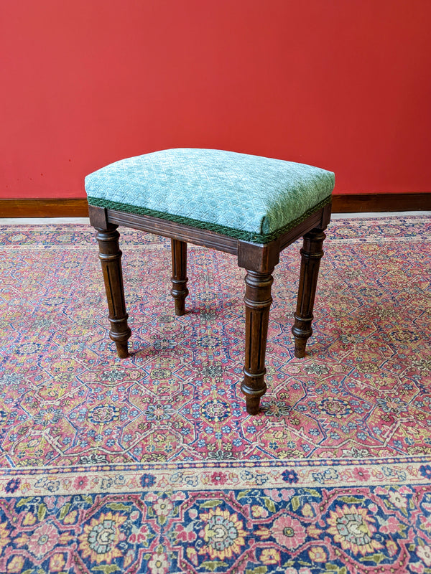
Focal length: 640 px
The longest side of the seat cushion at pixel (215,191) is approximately 0.5m.
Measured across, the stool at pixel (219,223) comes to 0.5m.
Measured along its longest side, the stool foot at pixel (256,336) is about 0.3m.
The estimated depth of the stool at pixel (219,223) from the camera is 1.3m.
